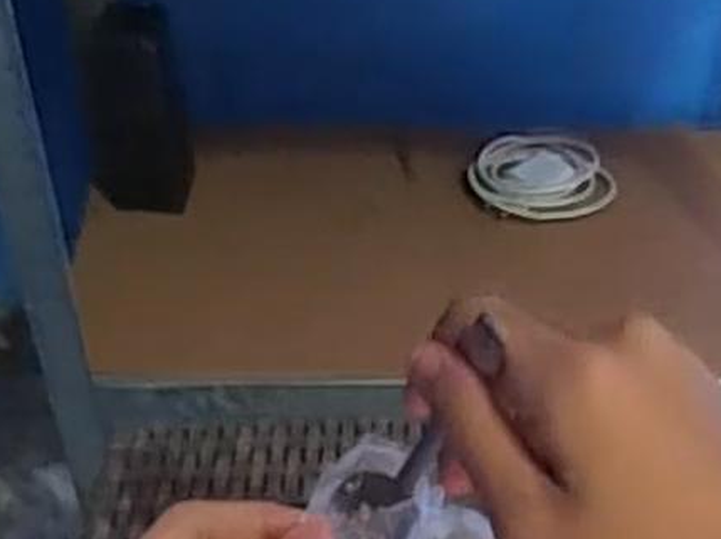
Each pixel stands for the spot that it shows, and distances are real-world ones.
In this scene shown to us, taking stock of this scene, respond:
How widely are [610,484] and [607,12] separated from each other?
32.80 inches

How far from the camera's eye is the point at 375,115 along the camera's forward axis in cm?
108.2

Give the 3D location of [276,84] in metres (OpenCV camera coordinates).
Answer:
(-0.068, -0.151, 1.055)

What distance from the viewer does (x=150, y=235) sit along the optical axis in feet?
3.146

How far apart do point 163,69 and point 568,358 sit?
2.277 ft

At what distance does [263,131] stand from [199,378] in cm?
25.5

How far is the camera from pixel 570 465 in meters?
0.292

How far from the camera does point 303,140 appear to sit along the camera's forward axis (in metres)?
1.053

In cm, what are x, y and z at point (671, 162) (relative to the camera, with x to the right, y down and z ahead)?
(26.6, -9.2, 105.5)

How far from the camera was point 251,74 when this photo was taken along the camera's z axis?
1.046 metres

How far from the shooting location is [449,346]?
1.080 ft

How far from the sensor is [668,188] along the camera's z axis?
102.4 cm

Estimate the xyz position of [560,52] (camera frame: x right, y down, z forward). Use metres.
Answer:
(0.173, -0.185, 1.075)

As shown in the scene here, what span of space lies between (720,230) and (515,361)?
721 mm

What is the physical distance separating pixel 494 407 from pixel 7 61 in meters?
0.474

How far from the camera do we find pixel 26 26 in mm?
701

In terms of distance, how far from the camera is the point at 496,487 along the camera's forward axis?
305mm
